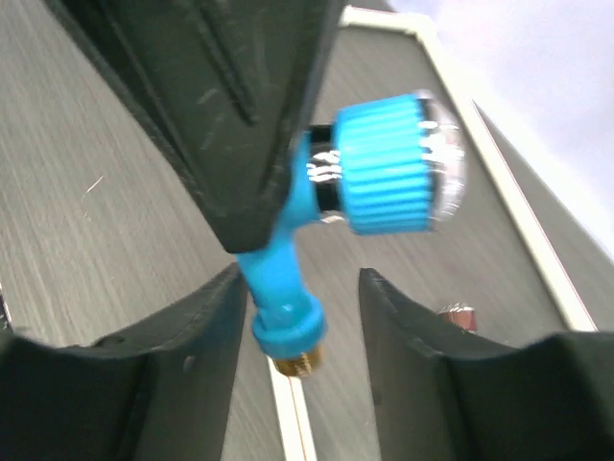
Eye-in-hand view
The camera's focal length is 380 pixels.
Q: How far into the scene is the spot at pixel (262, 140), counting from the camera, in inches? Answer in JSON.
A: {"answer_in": 3.6}
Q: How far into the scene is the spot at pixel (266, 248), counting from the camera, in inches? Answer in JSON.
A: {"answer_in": 4.3}
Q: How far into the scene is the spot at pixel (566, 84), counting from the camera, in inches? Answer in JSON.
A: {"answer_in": 22.1}
